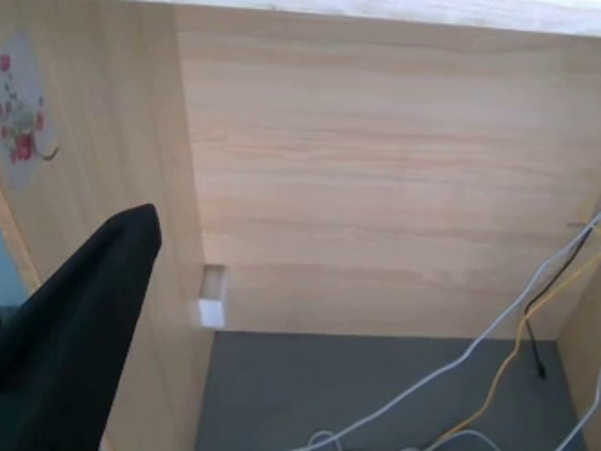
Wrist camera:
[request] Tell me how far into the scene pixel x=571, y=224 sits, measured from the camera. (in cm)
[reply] About 97.8 centimeters
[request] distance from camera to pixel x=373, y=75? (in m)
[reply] About 0.799 meters
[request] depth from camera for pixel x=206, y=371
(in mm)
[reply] About 1114 millimeters
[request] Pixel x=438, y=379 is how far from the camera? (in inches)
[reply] About 44.3 inches
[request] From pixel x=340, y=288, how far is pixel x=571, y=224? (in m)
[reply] About 0.420 meters
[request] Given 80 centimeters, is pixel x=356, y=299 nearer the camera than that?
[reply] No
